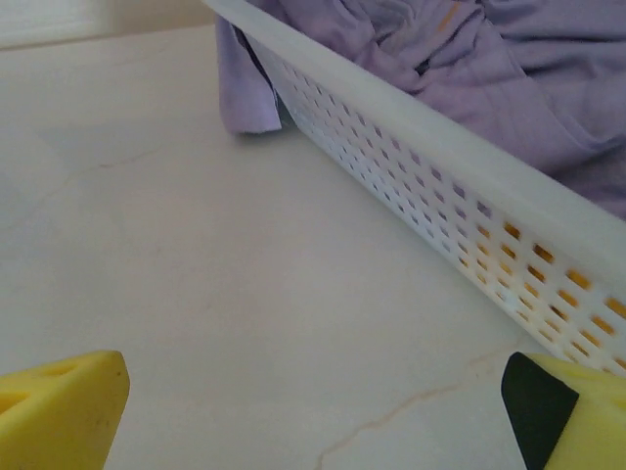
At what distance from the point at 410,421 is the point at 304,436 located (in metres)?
0.042

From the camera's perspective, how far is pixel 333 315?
0.603 ft

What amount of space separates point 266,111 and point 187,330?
15.2 centimetres

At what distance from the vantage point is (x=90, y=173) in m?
0.281

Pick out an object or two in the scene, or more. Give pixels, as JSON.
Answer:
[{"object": "white perforated plastic basket", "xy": [421, 166]}]

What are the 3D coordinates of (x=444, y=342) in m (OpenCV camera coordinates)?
(0.059, 0.047, 0.168)

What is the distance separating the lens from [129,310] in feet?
0.663

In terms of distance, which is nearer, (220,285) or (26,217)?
(220,285)

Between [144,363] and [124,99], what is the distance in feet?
0.859

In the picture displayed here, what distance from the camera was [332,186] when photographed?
0.238 meters

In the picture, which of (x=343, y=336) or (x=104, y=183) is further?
(x=104, y=183)

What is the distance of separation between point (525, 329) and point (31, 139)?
38.8cm

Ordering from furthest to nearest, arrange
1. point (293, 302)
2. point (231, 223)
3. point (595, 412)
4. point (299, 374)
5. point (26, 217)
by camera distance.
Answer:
point (26, 217), point (231, 223), point (293, 302), point (299, 374), point (595, 412)

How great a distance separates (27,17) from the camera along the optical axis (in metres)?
0.446

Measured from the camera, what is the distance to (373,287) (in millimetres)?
190

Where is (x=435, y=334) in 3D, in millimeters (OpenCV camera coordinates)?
(56, 44, 171)

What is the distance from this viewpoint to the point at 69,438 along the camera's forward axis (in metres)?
0.074

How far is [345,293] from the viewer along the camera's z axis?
0.623ft
